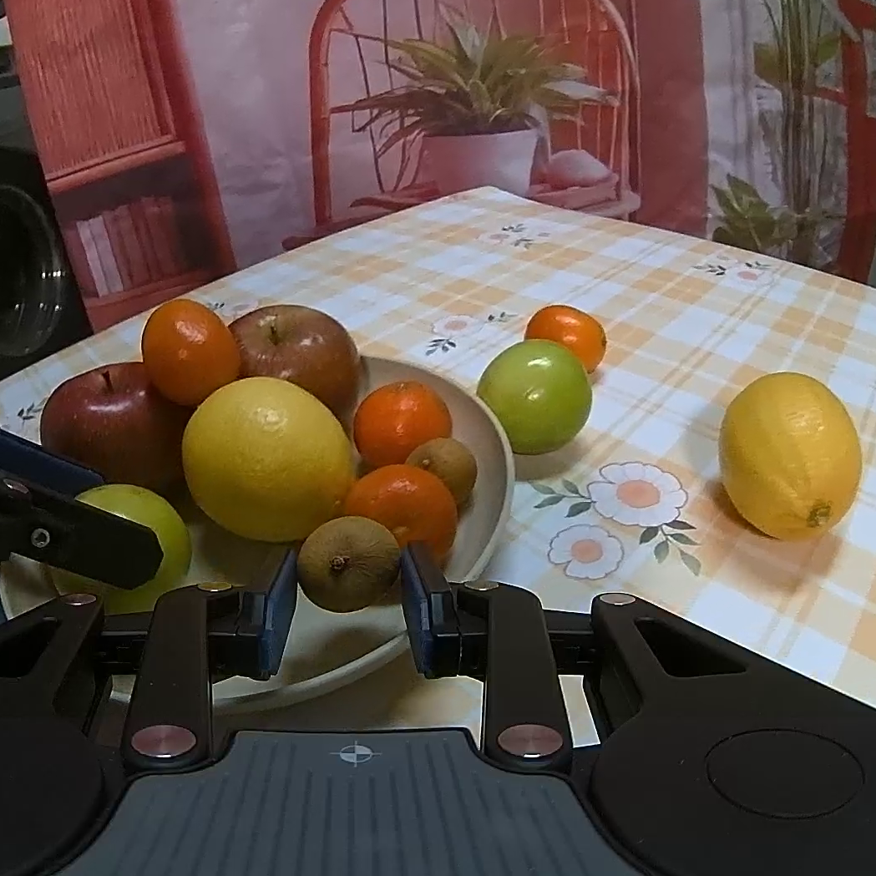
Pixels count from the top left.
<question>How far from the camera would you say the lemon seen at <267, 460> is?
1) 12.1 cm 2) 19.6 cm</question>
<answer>2</answer>
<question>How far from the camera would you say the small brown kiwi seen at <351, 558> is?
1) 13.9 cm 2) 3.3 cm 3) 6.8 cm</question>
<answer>1</answer>
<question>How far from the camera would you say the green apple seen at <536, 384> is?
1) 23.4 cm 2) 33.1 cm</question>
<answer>1</answer>
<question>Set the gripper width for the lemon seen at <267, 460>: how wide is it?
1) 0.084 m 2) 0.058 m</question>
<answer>2</answer>
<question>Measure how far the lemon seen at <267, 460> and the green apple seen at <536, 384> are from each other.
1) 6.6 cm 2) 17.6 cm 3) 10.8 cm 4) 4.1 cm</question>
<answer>3</answer>
